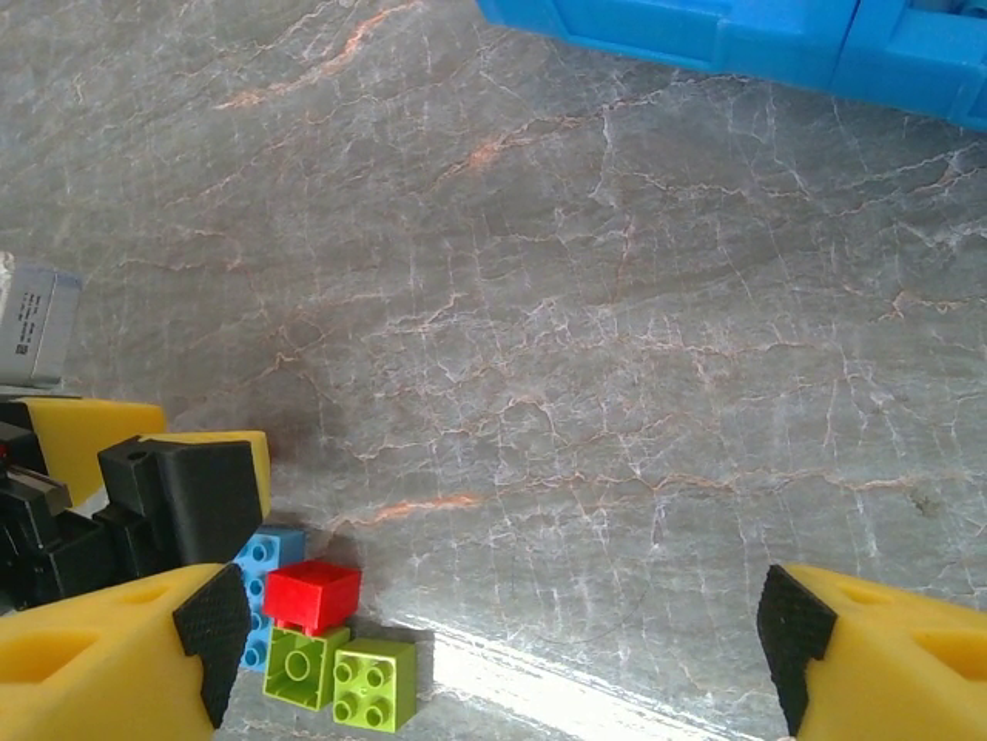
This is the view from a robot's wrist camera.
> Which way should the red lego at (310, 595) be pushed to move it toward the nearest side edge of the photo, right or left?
left
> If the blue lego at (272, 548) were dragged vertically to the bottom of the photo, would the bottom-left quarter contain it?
yes
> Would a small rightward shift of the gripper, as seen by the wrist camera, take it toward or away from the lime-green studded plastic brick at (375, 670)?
away from
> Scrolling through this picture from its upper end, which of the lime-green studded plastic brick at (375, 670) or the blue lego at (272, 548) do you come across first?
the blue lego
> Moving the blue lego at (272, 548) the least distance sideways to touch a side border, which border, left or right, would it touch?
left
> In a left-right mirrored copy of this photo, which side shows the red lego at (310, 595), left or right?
right
